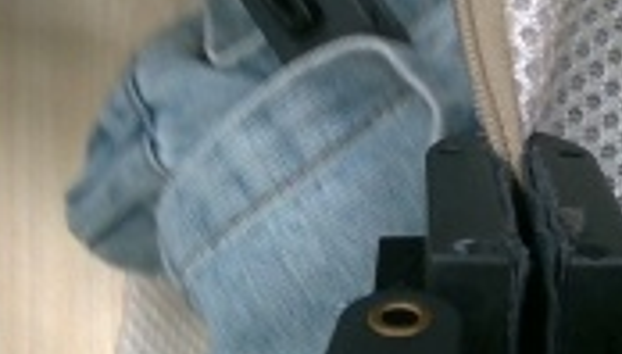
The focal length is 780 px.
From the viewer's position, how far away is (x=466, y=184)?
9.0cm

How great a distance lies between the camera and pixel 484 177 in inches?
3.58

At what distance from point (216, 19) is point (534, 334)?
119 mm

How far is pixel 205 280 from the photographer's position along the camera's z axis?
15.9cm

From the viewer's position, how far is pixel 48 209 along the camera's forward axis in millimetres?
267

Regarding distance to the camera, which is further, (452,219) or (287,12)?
(287,12)

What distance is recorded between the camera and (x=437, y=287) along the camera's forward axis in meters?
0.076

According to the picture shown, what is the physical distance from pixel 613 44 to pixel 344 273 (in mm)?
68

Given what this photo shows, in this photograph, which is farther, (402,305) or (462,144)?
(462,144)

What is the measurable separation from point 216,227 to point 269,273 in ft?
0.068

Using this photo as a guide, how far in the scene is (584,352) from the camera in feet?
0.246

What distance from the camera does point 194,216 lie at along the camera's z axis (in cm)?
16.7

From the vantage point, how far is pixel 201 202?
0.166 metres

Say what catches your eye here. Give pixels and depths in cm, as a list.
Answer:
- denim [280, 177]: 15.5 cm

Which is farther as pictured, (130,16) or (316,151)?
(130,16)

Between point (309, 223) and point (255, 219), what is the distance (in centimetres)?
1.4

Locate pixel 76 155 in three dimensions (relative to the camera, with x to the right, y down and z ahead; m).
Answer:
(-0.077, -0.008, 0.273)

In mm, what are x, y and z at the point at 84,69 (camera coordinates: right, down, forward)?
(-79, -38, 286)
